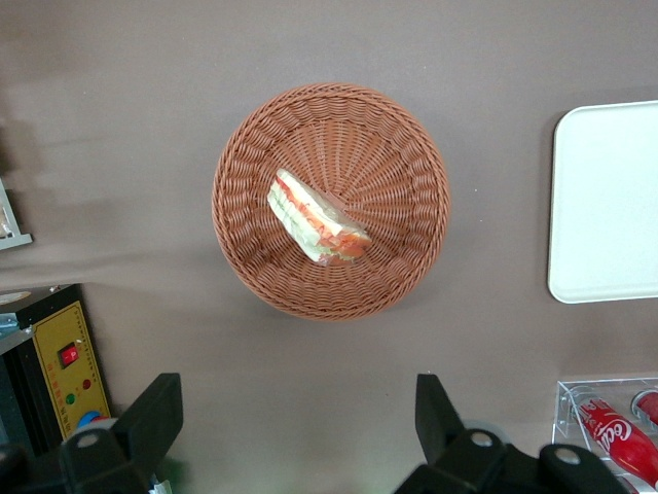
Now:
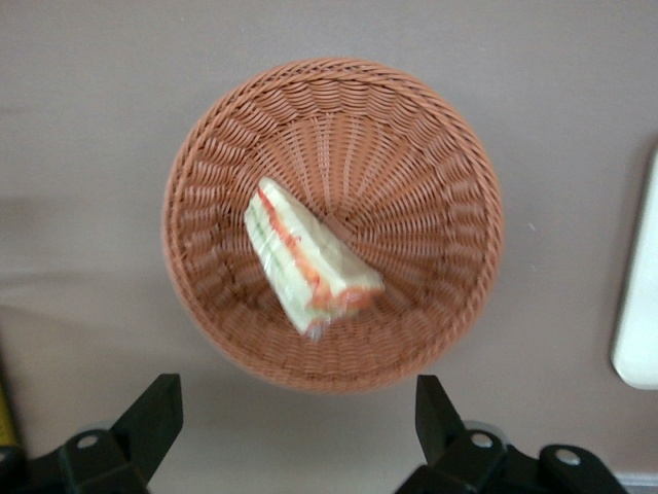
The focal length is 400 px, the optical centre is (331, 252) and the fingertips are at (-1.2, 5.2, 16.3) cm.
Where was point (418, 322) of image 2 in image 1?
[399, 266]
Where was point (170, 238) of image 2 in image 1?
[217, 215]
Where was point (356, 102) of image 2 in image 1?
[339, 111]
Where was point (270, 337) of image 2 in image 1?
[292, 287]
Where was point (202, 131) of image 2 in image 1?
[236, 139]
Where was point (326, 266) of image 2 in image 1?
[327, 218]
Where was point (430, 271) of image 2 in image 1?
[404, 228]
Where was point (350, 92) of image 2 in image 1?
[335, 104]
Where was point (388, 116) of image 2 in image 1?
[362, 119]
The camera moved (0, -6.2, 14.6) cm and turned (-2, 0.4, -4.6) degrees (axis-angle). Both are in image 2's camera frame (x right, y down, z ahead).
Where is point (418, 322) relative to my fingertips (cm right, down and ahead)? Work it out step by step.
Match in image 1: (399, 266)
Lens distortion: small
Without the rotation = (399, 266) rotated by (2, -0.4, 4.6) degrees = (395, 257)
Parallax in y = 257 - 322 = -65 px
Pixels from centre = 257 - 252 = 5 px
Depth = (focal length * move down - pixels from centre * move ahead) / parallax = (400 * (-6.2) - 5 * 14.6) / (-65) = (-2480 - 73) / (-65) = -2553 / (-65) = 39.3 cm
Right of the camera = (x - centre x) * depth / focal length = (418 - 331) * 39.3 / 400 = 8.5 cm
Down from the camera = (y - centre y) * depth / focal length = (322 - 252) * 39.3 / 400 = 6.9 cm
Offset = (right, down, depth) - fingertips = (8.5, 6.9, 39.3) - (-1.2, 5.2, 16.3) = (9.7, 1.7, 23.0) cm
Would closing now pinch that exact spot? no
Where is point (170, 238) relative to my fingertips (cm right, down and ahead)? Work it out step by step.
Match in image 1: (217, 215)
Lens distortion: small
Without the rotation = (217, 215) rotated by (2, -0.4, 4.6) degrees = (217, 192)
Parallax in x = 217 - 170 = 47 px
Pixels from centre = 217 - 331 = -114 px
Depth = (focal length * move right - pixels from centre * move ahead) / parallax = (400 * 0 - (-114) * 14.6) / 47 = (0 - (-1664.4)) / 47 = 1664.4 / 47 = 35.4 cm
Right of the camera = (x - centre x) * depth / focal length = (170 - 331) * 35.4 / 400 = -14.2 cm
Down from the camera = (y - centre y) * depth / focal length = (238 - 252) * 35.4 / 400 = -1.2 cm
Offset = (right, down, depth) - fingertips = (-14.2, -1.2, 35.4) - (-1.2, 5.2, 16.3) = (-13.0, -6.4, 19.1) cm
Would closing now pinch that exact spot? no
